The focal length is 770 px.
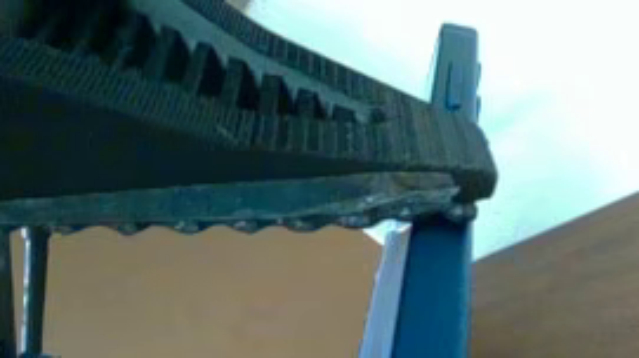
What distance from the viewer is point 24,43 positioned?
0.235 ft

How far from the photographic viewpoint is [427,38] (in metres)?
0.67

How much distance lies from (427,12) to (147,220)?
23.38 inches

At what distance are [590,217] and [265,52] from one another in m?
0.68

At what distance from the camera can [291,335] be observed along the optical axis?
32.73 inches

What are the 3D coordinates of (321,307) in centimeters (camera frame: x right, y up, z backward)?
(0.2, -14.7, -86.6)

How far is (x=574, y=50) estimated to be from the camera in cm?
59.8

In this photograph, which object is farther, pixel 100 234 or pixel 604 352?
pixel 100 234

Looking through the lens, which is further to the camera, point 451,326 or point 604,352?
point 604,352

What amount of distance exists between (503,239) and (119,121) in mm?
776

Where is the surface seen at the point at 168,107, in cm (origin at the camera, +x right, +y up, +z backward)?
(-1.5, 0.7, -7.8)

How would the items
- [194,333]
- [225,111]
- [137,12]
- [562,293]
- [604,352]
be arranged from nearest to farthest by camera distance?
[225,111] → [137,12] → [604,352] → [562,293] → [194,333]

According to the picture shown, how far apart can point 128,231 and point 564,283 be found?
2.134ft

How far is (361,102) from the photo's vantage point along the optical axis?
100mm

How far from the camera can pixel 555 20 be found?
0.59 metres

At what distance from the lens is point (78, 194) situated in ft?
0.24

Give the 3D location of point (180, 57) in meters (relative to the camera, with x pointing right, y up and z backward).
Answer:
(-0.018, 0.016, -0.103)

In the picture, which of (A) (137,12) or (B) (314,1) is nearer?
(A) (137,12)

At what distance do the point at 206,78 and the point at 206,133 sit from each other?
24 millimetres

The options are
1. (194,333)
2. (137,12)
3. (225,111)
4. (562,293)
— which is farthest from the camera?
(194,333)

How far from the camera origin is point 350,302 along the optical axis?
34.82 inches

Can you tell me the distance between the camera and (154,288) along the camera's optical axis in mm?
792

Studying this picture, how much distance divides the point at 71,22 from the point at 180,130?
1.37 inches
